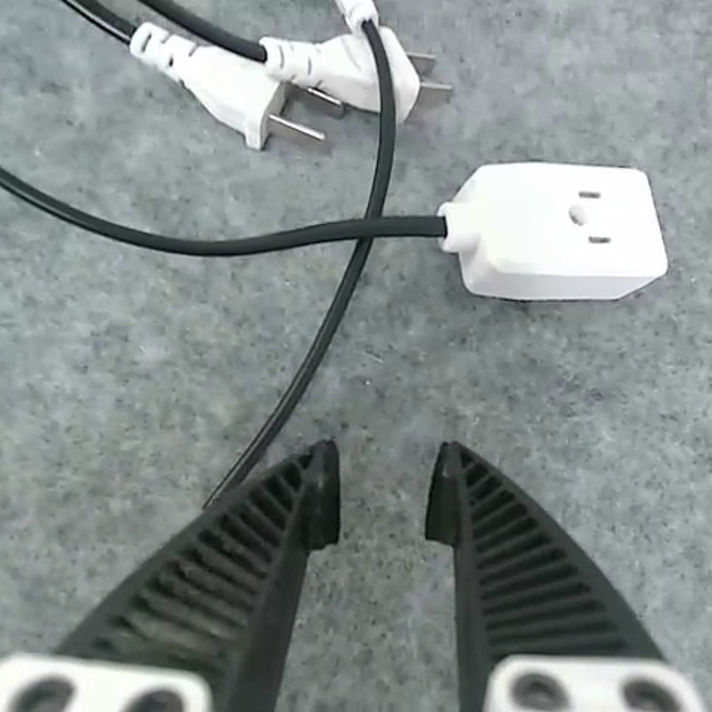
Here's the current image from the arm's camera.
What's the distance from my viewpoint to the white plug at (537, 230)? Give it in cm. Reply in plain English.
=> The white plug at (537, 230) appears at a camera distance of 15.7 centimetres.
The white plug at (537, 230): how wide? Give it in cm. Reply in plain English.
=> In reality, the white plug at (537, 230) is 3.3 centimetres wide.
